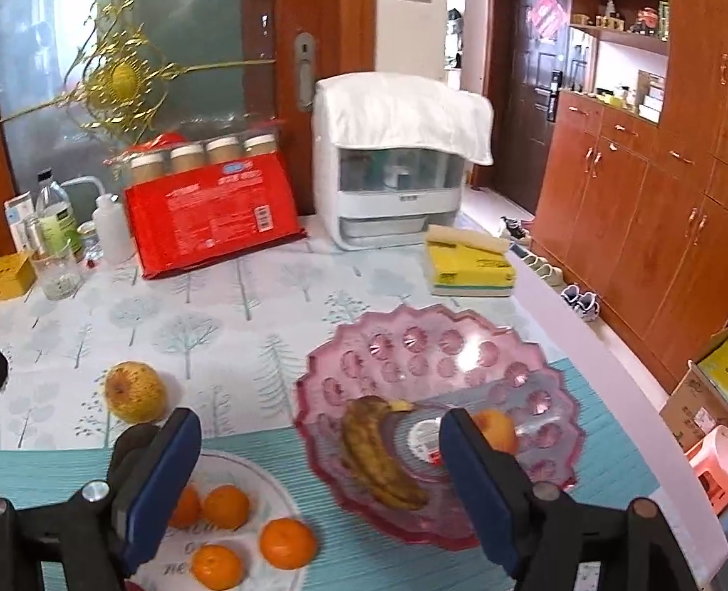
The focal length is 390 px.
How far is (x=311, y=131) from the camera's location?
27.84 inches

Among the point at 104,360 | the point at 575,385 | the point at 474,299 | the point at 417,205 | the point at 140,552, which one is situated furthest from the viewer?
the point at 417,205

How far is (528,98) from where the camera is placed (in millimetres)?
2610

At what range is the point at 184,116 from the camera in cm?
63.2

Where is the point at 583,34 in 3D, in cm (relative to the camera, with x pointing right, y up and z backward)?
(155.7, 177.0, -183.3)

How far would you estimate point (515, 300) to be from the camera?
587 mm

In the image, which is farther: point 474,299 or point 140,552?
point 474,299

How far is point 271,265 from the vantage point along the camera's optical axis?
61.9 cm

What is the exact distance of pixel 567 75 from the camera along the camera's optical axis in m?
2.131

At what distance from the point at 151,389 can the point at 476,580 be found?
360 mm

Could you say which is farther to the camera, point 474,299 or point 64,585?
point 474,299

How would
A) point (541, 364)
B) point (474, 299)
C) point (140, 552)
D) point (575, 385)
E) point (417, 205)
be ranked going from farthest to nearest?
point (417, 205) → point (474, 299) → point (575, 385) → point (541, 364) → point (140, 552)

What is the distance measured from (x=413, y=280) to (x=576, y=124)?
1.838m

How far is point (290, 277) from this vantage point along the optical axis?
1.954 feet

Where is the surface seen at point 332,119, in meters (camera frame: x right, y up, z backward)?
(-0.040, 0.253, -0.508)

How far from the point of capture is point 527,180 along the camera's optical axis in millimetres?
2864

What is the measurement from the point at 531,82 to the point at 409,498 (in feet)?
10.545

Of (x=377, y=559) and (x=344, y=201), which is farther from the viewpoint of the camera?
(x=344, y=201)

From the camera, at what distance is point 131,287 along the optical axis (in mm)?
546

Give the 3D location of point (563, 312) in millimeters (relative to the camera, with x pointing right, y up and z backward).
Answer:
(331, -24, -572)

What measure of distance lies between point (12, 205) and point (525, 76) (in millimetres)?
3305

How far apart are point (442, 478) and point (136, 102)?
0.780m

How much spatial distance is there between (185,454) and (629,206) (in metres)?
2.056
